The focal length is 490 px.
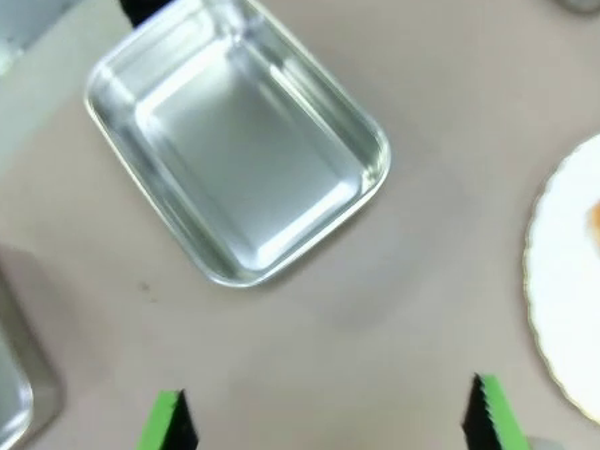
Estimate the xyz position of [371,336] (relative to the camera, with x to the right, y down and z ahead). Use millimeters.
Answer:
(46, 71, 301)

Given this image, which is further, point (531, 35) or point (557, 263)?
point (531, 35)

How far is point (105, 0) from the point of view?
149.6 cm

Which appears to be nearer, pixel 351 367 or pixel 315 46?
pixel 351 367

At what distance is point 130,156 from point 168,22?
95 mm

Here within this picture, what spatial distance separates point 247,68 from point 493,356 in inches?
10.28

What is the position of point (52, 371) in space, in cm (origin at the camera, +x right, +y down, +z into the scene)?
(-18.3, 10.5, 31.4)

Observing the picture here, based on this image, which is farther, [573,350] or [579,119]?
[579,119]

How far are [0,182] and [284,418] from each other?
294 mm

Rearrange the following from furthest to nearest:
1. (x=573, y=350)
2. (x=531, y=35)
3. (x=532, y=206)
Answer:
(x=531, y=35), (x=532, y=206), (x=573, y=350)

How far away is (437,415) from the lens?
0.287m

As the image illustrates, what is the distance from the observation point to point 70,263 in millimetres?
331

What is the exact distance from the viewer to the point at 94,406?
1.015ft

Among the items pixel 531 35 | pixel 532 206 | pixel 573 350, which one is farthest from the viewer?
pixel 531 35

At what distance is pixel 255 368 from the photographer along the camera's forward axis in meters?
0.305

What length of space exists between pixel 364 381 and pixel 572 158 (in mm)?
206

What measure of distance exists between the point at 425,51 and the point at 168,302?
256 millimetres

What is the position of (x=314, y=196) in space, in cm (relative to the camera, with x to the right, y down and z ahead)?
(0.9, -1.9, 31.9)

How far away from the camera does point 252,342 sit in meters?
0.308

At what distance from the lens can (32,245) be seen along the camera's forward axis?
33.7 cm

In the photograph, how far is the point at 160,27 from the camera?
300 mm

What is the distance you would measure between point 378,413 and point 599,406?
0.498ft

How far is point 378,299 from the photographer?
30.5 centimetres
